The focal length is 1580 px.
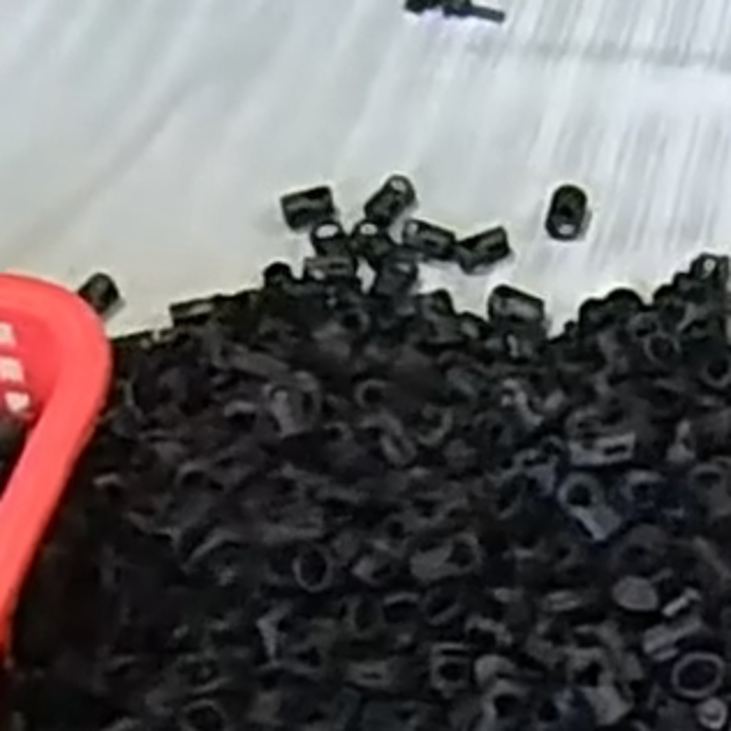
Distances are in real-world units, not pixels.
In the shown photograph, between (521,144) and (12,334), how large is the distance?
0.212 metres

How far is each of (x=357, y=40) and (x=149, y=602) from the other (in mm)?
292

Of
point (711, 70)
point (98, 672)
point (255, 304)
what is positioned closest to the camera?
point (98, 672)

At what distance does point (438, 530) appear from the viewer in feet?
1.459

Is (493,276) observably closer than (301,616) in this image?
No

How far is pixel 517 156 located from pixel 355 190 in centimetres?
6.4

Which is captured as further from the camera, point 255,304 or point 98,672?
point 255,304

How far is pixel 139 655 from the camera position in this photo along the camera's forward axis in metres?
0.456

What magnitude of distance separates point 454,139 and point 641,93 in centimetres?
7.7

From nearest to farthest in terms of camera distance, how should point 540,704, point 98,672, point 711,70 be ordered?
point 540,704, point 98,672, point 711,70

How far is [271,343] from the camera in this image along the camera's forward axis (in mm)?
527

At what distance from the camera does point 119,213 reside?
61.5 cm

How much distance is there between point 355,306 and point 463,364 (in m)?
0.049

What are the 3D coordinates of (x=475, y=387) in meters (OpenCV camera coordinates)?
(0.034, 0.007, 0.493)

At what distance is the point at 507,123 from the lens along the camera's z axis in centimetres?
61.3

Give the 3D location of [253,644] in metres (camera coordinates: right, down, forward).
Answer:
(-0.029, 0.074, 0.435)

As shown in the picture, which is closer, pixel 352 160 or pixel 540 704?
pixel 540 704

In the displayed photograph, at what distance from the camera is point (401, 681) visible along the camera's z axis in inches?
16.80

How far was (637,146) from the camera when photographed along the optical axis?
23.31 inches

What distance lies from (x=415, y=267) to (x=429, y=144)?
69 millimetres

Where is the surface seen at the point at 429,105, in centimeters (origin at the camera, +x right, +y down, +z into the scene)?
(2.5, -10.4, 62.7)

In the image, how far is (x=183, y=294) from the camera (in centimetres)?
57.9

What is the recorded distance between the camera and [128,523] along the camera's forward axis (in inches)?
18.34
